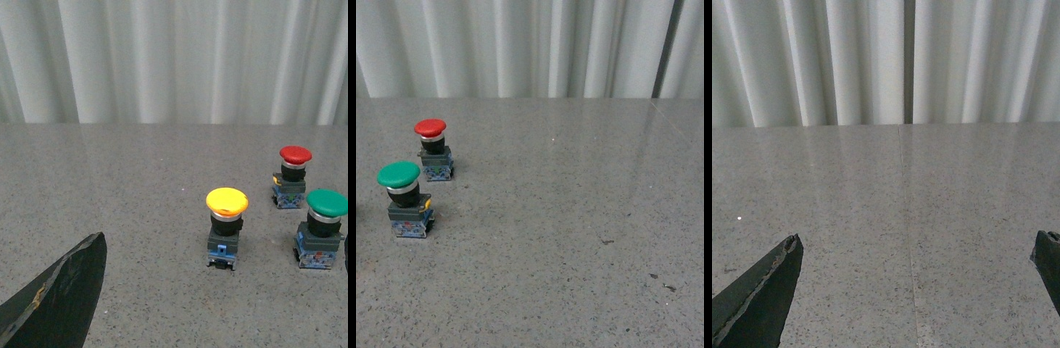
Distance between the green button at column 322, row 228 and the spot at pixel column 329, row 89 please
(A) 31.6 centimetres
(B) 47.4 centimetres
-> (B)
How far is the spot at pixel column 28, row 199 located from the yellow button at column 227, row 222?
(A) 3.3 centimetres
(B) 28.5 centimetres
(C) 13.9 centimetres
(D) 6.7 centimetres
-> (B)
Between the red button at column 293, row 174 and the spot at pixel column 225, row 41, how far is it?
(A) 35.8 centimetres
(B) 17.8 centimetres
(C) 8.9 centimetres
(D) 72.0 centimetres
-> (A)
